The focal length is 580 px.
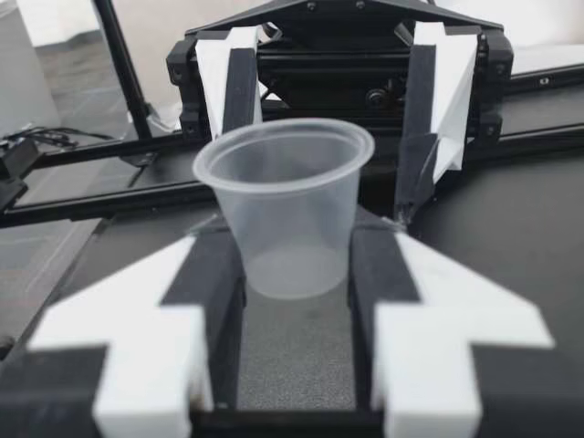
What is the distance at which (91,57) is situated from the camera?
4307 millimetres

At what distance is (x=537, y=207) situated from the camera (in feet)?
1.667

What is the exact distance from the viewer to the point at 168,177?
0.743m

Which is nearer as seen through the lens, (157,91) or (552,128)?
(552,128)

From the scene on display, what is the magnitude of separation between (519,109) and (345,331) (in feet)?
1.392

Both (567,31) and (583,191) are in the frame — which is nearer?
(583,191)

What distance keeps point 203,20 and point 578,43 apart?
52.7cm

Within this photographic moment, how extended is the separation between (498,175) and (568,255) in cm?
15.3

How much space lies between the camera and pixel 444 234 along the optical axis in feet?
1.636

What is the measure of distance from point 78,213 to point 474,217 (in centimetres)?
46.4

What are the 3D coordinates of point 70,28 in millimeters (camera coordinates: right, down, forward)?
(-1510, -1374, 4007)

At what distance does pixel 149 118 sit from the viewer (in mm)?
839

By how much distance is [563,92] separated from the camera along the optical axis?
713 millimetres

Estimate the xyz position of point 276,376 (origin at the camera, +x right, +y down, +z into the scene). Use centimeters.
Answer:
(-0.9, 10.0, 38.9)

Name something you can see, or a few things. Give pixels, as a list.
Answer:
- cup [287, 220]

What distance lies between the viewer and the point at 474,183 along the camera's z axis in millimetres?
569

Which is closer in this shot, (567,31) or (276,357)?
(276,357)

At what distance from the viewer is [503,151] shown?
0.595 m
